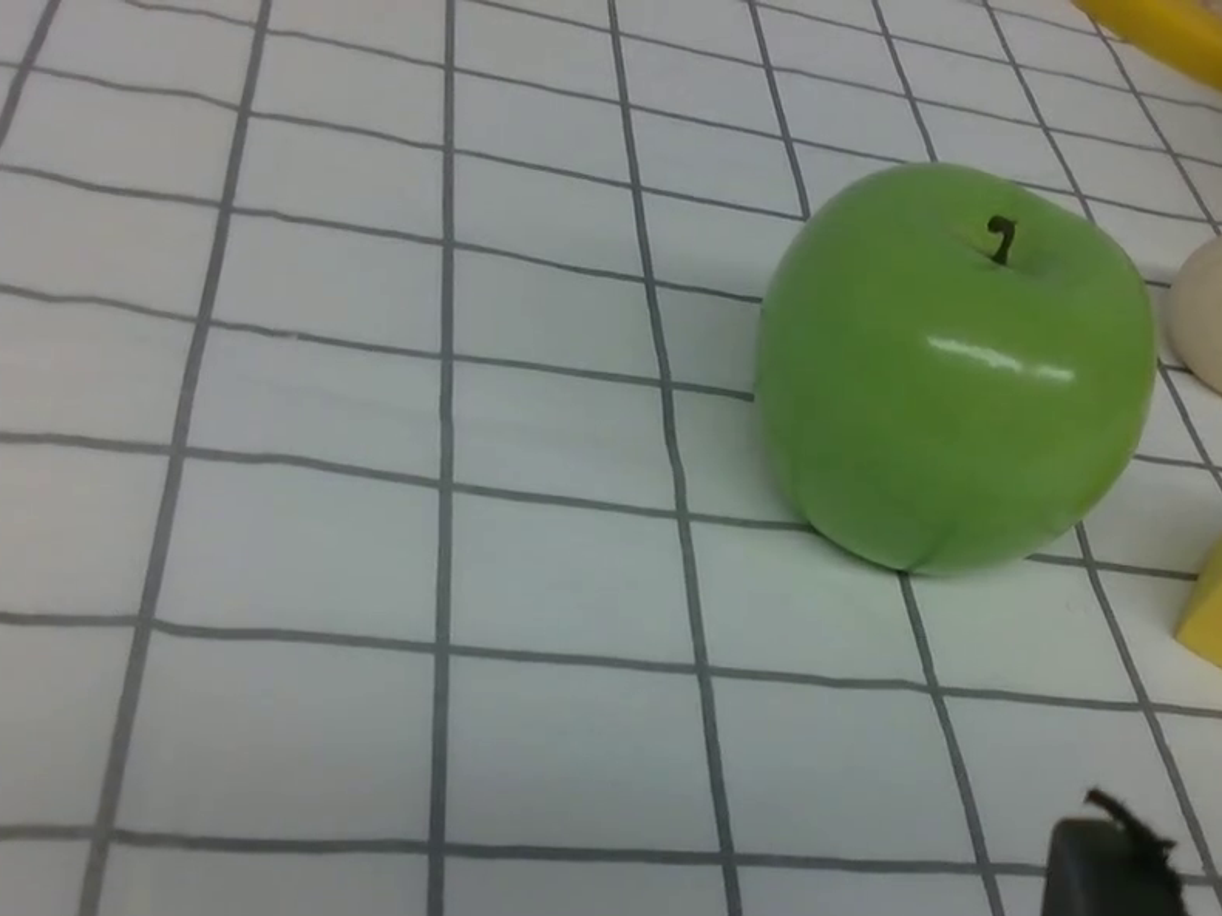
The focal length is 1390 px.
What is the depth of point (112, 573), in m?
0.233
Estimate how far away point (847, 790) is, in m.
0.249
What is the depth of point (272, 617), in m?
0.237
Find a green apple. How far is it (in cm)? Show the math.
Pixel: (955, 357)
Opposite edges: (878, 563), (1019, 187)
Apparent size = sqrt((1019 - 878)^2 + (563 - 187)^2) = 402 px
Actual size ≈ 7.8 cm
Distance = focal length * actual size / apparent size = 1390 * 7.8 / 402 = 27.0 cm
